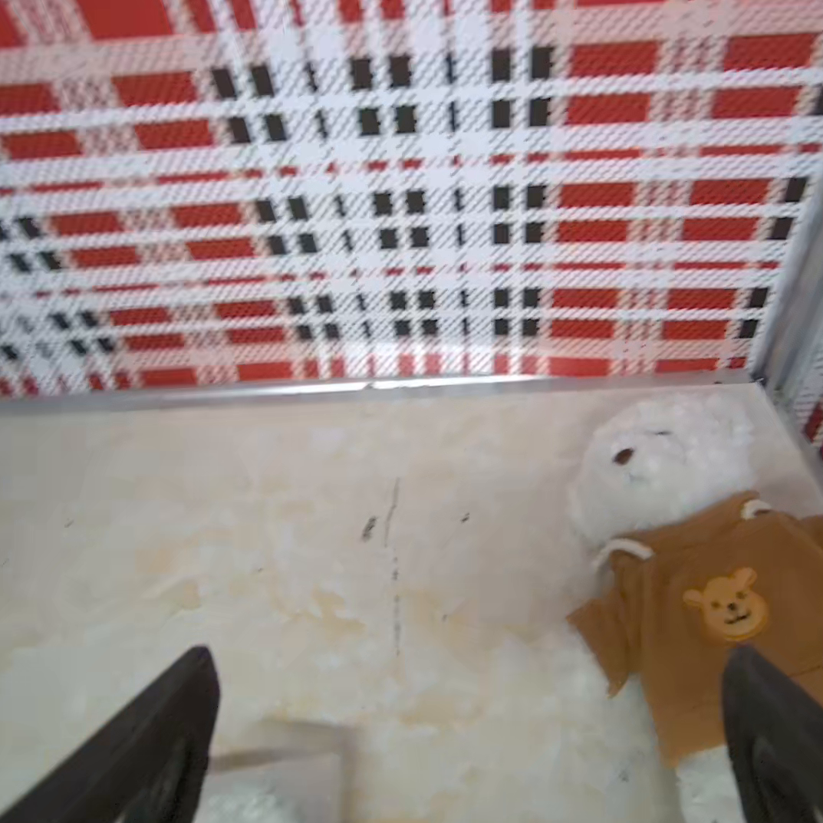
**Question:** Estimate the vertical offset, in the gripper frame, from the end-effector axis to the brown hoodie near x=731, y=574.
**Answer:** 12.4 cm down

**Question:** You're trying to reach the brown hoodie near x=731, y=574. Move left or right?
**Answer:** Right

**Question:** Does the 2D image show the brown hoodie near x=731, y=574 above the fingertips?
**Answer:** Yes

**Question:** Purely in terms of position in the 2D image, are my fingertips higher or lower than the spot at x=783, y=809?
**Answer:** Higher

